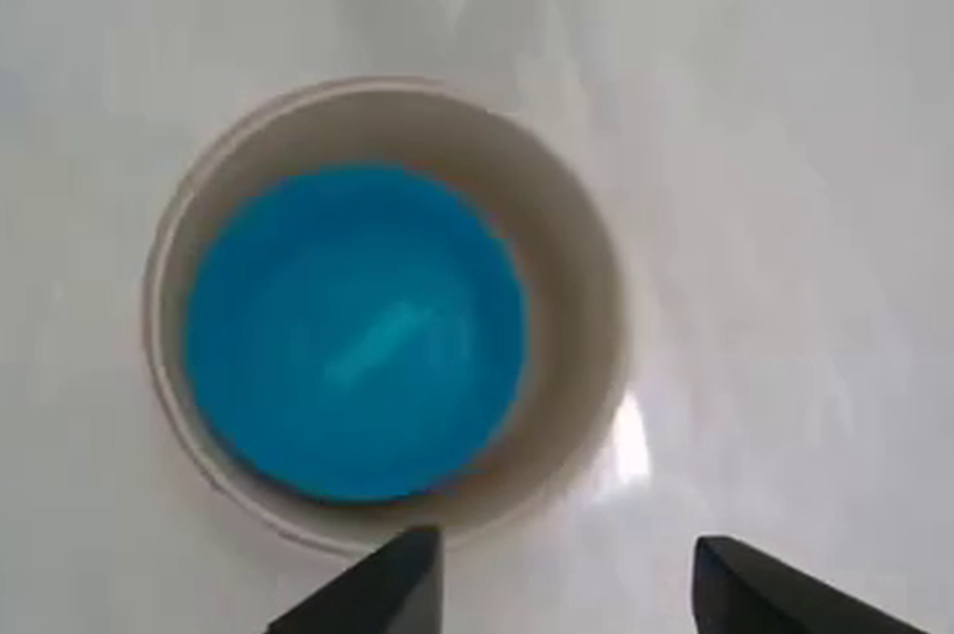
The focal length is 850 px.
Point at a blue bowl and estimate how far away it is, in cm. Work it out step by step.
Pixel: (357, 341)
Edge pixels: (184, 334), (522, 334)
Size in pixels = 522 - 184 = 338 px
Real size ≈ 12.1 cm
Distance from the camera = focal length * real size / size in pixels = 850 * 12.1 / 338 = 30.4 cm
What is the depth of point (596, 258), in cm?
32.2
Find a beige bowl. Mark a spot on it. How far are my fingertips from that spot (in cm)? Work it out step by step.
Where the fingertips would meet: pixel (571, 564), depth ≈ 10.9 cm
Beige bowl: pixel (362, 119), depth ≈ 32.9 cm
Forward = object depth - fingertip depth = 32.9 - 10.9 = 22.0 cm
Right of the fingertips ≈ -6.0 cm
Down from the fingertips ≈ -13.5 cm
Distance = sqrt(forward^2 + right^2 + down^2) = sqrt(22.0^2 + (-6.0)^2 + (-13.5)^2) = 26.5 cm
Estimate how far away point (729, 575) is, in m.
0.09
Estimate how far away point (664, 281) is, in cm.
42.4
